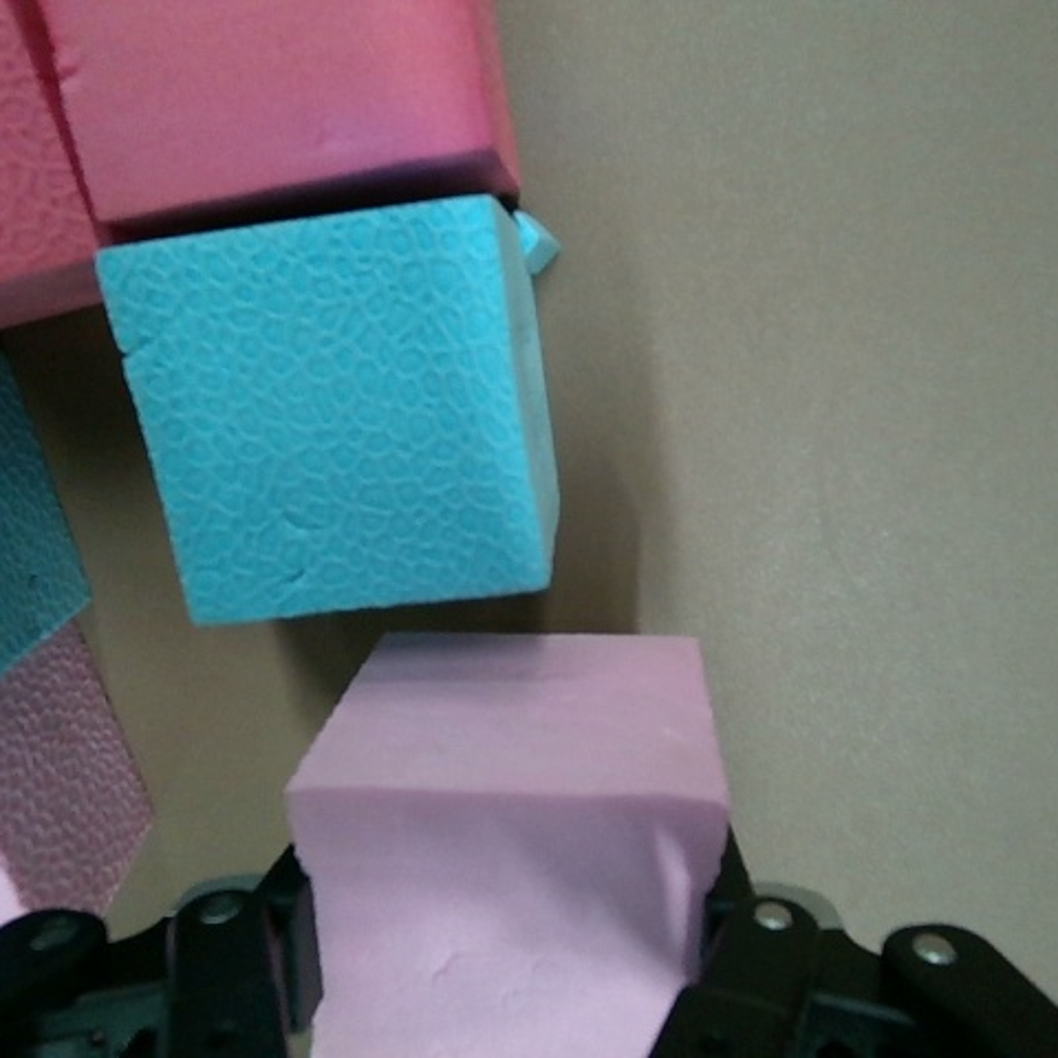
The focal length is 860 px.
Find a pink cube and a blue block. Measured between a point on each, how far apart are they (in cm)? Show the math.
Pink cube: pixel (510, 799), depth ~ 11.8 cm
Blue block: pixel (338, 384), depth ~ 12.6 cm
Difference in the image plane ~ 6.4 cm
Depth difference = 12.6 - 11.8 = 0.8 cm
Distance = sqrt(difference in the image plane**2 + depth difference**2) = sqrt(6.4**2 + 0.8**2) = 6.4 cm
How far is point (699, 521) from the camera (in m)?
0.192
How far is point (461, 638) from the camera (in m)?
0.165
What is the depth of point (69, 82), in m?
0.117
